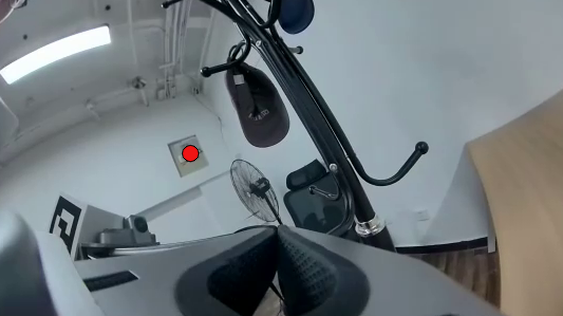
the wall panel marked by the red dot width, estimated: 0.48 metres.
